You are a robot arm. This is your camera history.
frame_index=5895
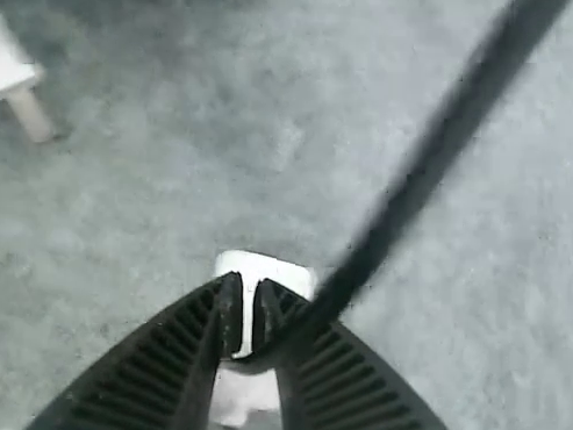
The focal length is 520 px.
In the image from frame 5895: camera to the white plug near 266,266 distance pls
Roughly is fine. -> 19 cm or so.
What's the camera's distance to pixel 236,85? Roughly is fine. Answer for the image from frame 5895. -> 18 cm, roughly.
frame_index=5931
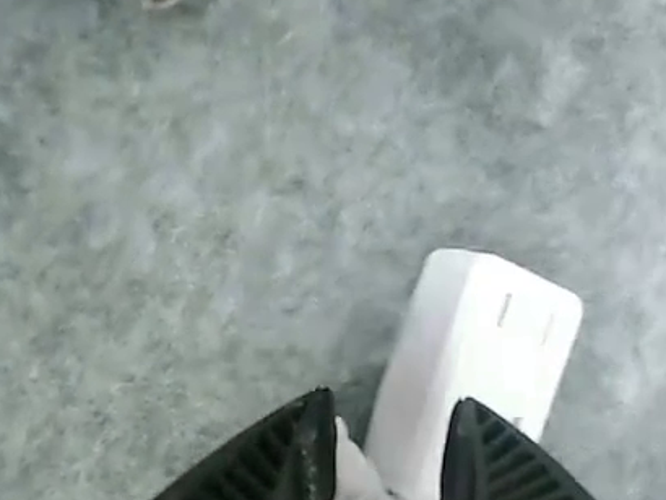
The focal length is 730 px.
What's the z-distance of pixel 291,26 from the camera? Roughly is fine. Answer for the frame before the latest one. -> It's roughly 19 cm from the lens.
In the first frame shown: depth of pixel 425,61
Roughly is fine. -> It's roughly 22 cm from the lens.
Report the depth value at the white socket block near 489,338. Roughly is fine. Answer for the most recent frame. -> Its depth is about 14 cm.
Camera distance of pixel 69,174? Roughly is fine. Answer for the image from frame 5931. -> Approximately 12 cm.
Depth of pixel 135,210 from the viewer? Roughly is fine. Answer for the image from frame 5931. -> Roughly 13 cm from the viewpoint.
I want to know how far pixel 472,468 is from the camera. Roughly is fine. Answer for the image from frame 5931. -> That's 11 cm.
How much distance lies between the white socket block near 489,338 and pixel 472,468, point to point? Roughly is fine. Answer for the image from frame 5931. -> Looks like 4 cm.
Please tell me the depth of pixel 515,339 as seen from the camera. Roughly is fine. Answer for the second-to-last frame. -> Close to 25 cm.
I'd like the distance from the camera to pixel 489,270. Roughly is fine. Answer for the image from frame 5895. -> Estimated at 24 cm.
